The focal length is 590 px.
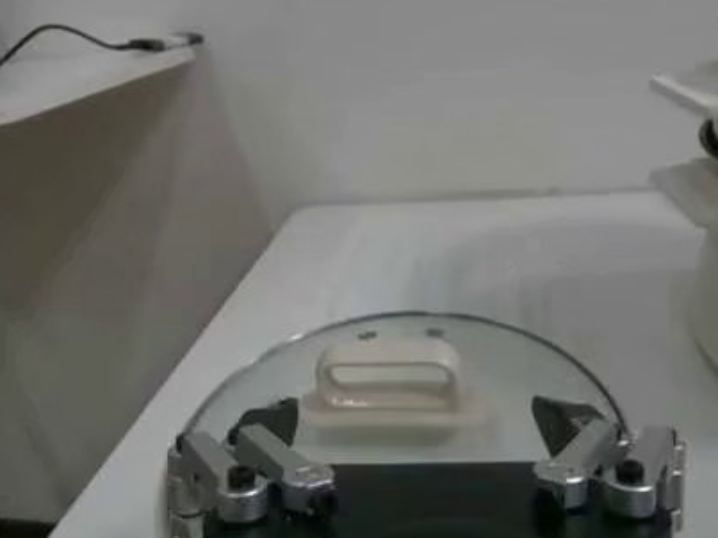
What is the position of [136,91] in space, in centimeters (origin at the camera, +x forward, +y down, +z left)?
(75.3, -22.4, 28.1)

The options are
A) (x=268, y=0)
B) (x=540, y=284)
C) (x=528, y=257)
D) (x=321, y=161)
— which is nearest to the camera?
(x=540, y=284)

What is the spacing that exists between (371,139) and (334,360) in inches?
16.64

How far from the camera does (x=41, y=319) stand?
0.959 meters

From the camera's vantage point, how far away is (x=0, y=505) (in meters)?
1.222

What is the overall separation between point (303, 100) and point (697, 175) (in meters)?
0.488

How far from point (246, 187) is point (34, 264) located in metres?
0.381

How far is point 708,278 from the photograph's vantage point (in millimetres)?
376

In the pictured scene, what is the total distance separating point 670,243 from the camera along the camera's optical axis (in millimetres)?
555

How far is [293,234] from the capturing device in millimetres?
693

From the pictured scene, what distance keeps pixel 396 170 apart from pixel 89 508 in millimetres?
503

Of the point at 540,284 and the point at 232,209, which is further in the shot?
the point at 232,209

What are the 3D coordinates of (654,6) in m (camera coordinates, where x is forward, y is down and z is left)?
(0.591, -0.273, -0.307)

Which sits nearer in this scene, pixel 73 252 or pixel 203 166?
pixel 203 166

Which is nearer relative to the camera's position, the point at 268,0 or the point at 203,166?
the point at 268,0

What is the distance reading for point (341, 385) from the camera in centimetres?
37.3

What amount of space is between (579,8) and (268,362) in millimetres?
485

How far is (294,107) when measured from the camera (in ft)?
2.370

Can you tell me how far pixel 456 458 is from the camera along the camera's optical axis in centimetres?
35.4

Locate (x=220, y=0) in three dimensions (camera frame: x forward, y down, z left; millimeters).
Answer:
(685, -310, 161)

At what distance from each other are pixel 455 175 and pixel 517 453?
1.425 feet

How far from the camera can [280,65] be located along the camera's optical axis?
702mm

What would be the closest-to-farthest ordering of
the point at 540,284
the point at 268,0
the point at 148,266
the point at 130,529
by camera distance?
1. the point at 130,529
2. the point at 540,284
3. the point at 268,0
4. the point at 148,266
